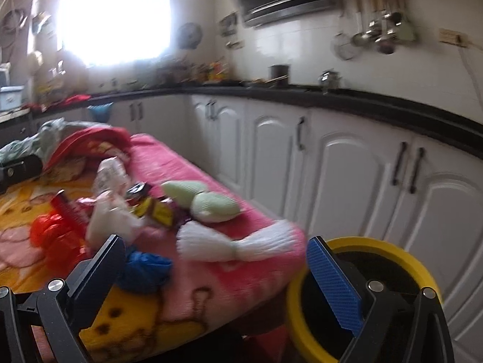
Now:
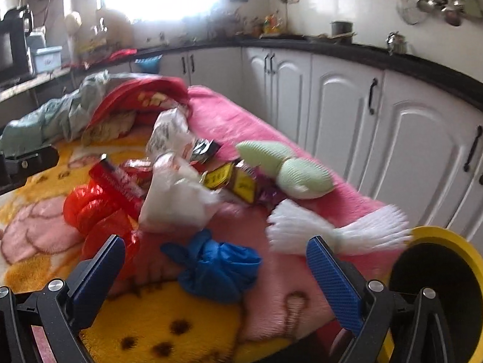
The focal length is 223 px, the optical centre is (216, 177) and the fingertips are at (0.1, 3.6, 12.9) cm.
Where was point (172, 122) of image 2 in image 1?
[112, 167]
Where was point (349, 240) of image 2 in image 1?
[244, 248]
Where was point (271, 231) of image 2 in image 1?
[179, 243]
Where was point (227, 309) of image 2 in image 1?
[148, 299]
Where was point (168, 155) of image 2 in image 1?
[107, 192]
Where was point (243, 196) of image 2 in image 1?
[162, 221]
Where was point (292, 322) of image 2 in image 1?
[199, 308]
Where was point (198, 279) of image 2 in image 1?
[126, 277]
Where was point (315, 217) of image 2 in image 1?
[215, 232]
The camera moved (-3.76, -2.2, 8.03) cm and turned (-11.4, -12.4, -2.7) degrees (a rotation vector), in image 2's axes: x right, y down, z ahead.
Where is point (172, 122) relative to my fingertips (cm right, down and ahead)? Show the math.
In image 1: (112, 167)
Lens distortion: small
Without the rotation = (112, 167) rotated by (11.4, 12.4, 2.7) degrees = (166, 120)
Shift in x = 166 − 172 = -6 px, too small to triangulate
Depth ≈ 26.6 cm
Right of the camera ≈ -5.4 cm
Down from the camera ≈ -6.8 cm
From the fingertips = (right, down, depth) − fingertips = (-5.4, -6.8, 26.6) − (0.1, 3.6, 12.9) = (-5.5, -10.4, 13.7) cm
If I closed now, would that point be between the fingertips? no
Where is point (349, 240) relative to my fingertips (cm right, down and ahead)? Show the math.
In image 1: (244, 248)
Lens distortion: too large to triangulate
Depth ≈ 17.5 cm
Right of the camera ≈ 12.4 cm
Down from the camera ≈ 5.9 cm
From the fingertips = (right, down, depth) − fingertips = (12.4, 5.9, 17.5) − (0.1, 3.6, 12.9) = (12.3, 2.3, 4.6) cm
If I closed now, would that point be between the fingertips? no
